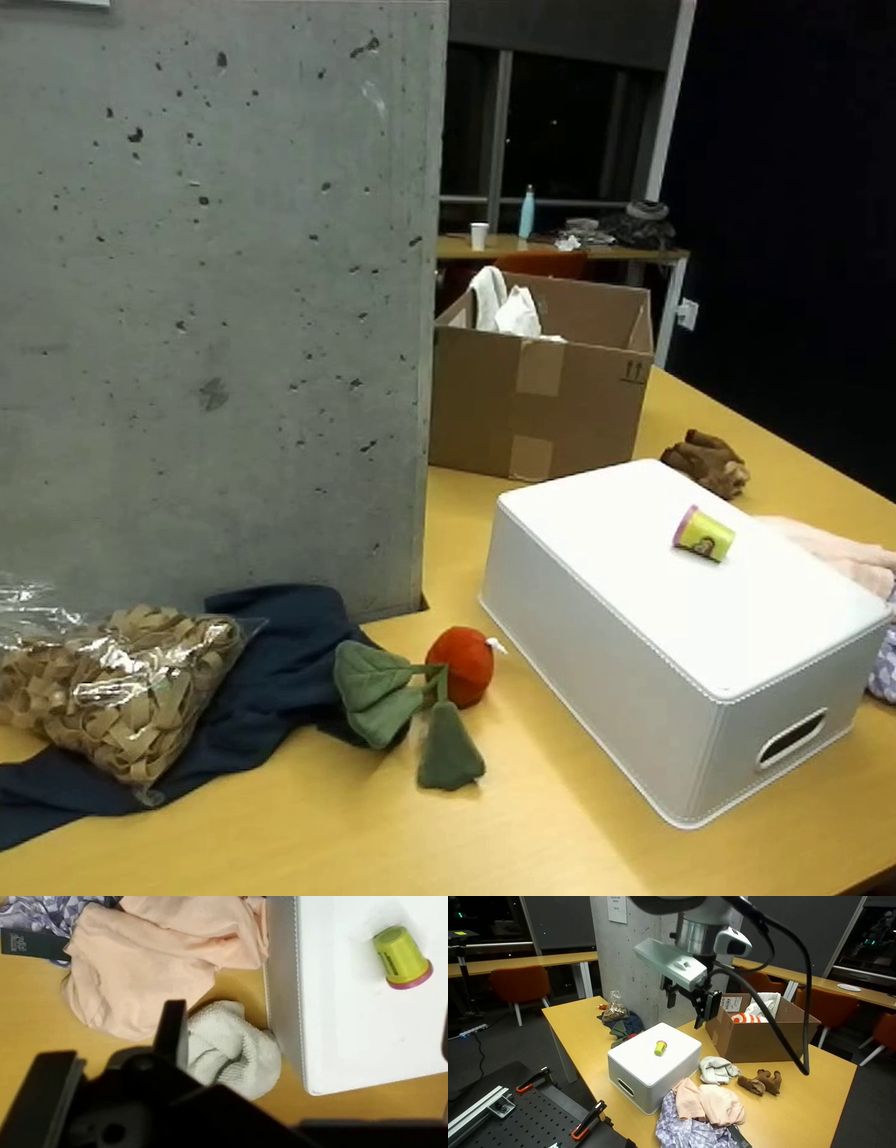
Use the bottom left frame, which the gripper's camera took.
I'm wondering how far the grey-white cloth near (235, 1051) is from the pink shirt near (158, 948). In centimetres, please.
Best guess: 21.2 centimetres.
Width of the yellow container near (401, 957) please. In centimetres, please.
Just about 4.0 centimetres.
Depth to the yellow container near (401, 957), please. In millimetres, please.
Maybe 485 millimetres.
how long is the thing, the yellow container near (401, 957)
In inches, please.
2.7 inches end to end.
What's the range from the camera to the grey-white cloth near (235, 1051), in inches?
26.8 inches or so.
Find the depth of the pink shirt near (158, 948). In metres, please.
Estimated at 0.554 metres.
